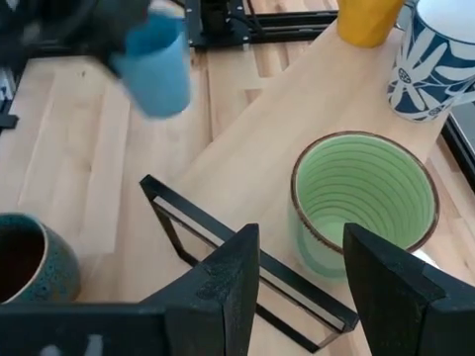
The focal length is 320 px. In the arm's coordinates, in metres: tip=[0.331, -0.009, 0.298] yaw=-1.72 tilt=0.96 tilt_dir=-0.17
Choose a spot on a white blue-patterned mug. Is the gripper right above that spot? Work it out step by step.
White blue-patterned mug: at (460, 33)
Spot straight below the gripper: (272, 350)
Gap right in the picture ≈ 0.156 m
Gap up in the picture ≈ 0.220 m
Picture right, in the arm's axes = (cos(yaw), sin(yaw)) = (cos(-1.72), sin(-1.72)) = (-0.149, -0.989)
Picture up, in the arm's axes = (-sin(yaw), cos(yaw)) = (0.989, -0.149)
Move = gap right × picture right + gap up × picture up = 0.156 × (-0.149, -0.989) + 0.220 × (0.989, -0.149) = (0.194, -0.187) m
Target = tip + move = (0.331, -0.009) + (0.194, -0.187) = (0.525, -0.196) m
Length of the move = √(0.194² + (-0.187)²) = 0.269 m
Lined up (within 0.02 m)? 0.269 ≥ 0.02, so no
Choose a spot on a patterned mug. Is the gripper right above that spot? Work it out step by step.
Patterned mug: at (18, 260)
Spot straight below the gripper: (272, 350)
Gap right in the picture ≈ -0.293 m
Gap up in the picture ≈ 0.082 m
Picture right, in the arm's axes = (cos(yaw), sin(yaw)) = (cos(-1.72), sin(-1.72)) = (-0.149, -0.989)
Picture up, in the arm's axes = (-sin(yaw), cos(yaw)) = (0.989, -0.149)
Move = gap right × picture right + gap up × picture up = -0.293 × (-0.149, -0.989) + 0.082 × (0.989, -0.149) = (0.125, 0.278) m
Target = tip + move = (0.331, -0.009) + (0.125, 0.278) = (0.456, 0.269) m
Length of the move = √(0.125² + 0.278²) = 0.305 m
Lined up (within 0.02 m)? 0.305 ≥ 0.02, so no
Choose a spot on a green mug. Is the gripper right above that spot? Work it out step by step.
Green mug: at (361, 183)
Spot straight below the gripper: (272, 350)
Gap right in the picture ≈ 0.058 m
Gap up in the picture ≈ 0.085 m
Picture right, in the arm's axes = (cos(yaw), sin(yaw)) = (cos(-1.72), sin(-1.72)) = (-0.149, -0.989)
Picture up, in the arm's axes = (-sin(yaw), cos(yaw)) = (0.989, -0.149)
Move = gap right × picture right + gap up × picture up = 0.058 × (-0.149, -0.989) + 0.085 × (0.989, -0.149) = (0.075, -0.070) m
Target = tip + move = (0.331, -0.009) + (0.075, -0.070) = (0.406, -0.079) m
Length of the move = √(0.075² + (-0.070)²) = 0.103 m
Lined up (within 0.02 m)? 0.103 ≥ 0.02, so no
